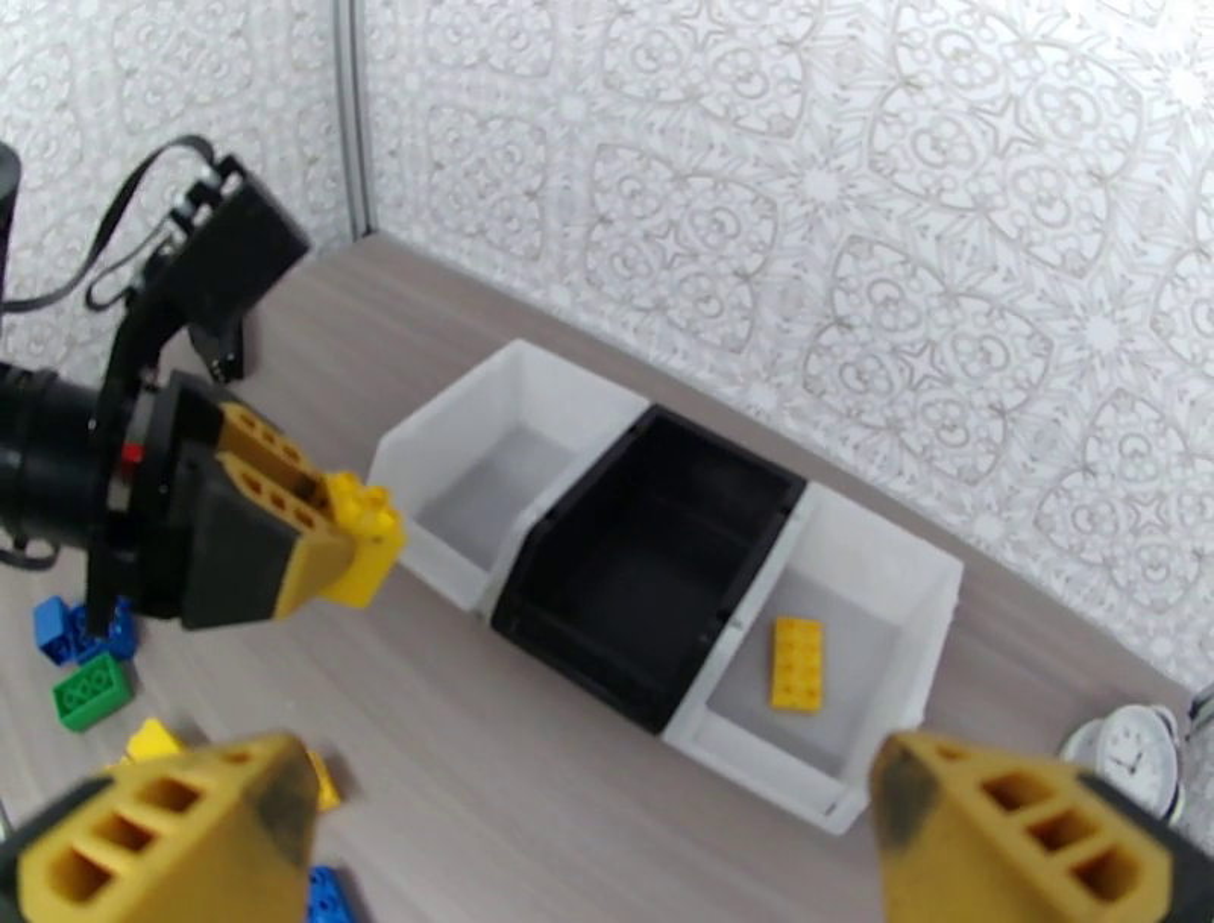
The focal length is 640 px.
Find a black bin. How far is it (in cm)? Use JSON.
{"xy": [625, 585], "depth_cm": 42.3}
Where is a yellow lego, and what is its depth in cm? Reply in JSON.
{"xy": [798, 636], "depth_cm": 38.7}
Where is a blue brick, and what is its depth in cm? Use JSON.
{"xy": [327, 899], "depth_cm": 24.4}
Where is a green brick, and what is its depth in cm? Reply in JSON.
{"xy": [94, 689], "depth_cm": 30.0}
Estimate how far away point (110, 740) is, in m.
0.29
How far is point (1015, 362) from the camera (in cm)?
39.3
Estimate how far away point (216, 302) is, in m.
0.15
